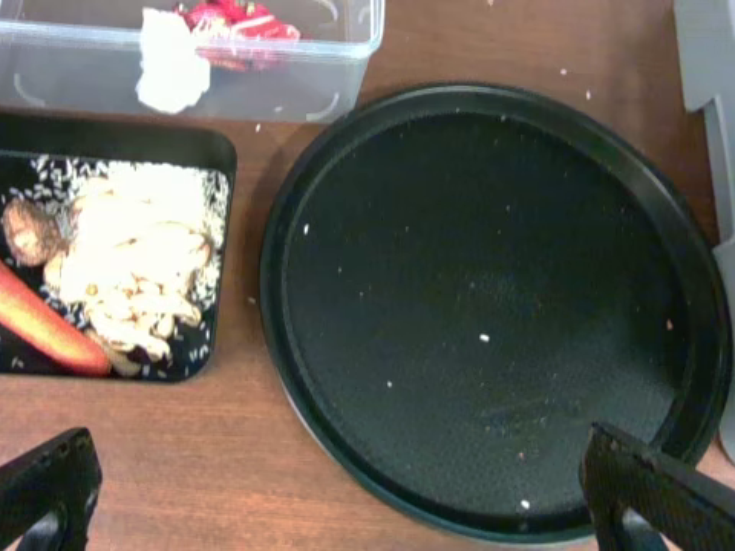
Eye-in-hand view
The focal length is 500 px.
**Tell me the distance from the camera to the point at (322, 207). Give it in centimeters. Tell me briefly.**
Depth: 39.3 centimeters.

**From the camera, how far is the point at (333, 248) in centimeters? Tell me briefly.**
About 38.3 centimeters.

**Estimate the camera's range to the point at (614, 127). Give it in centimeters. Tell me briefly.**
Maybe 47.4 centimeters.

**Give the depth of the point at (464, 242) relative to the camera. Give it in centimeters. Tell me briefly.**
Estimated at 40.4 centimeters.

**Am I right that the point at (250, 368) is closer to the camera than the point at (636, 179), or not?**
Yep.

**Would you say the point at (650, 329) lies more than 30 centimeters from where the camera is?**
Yep.

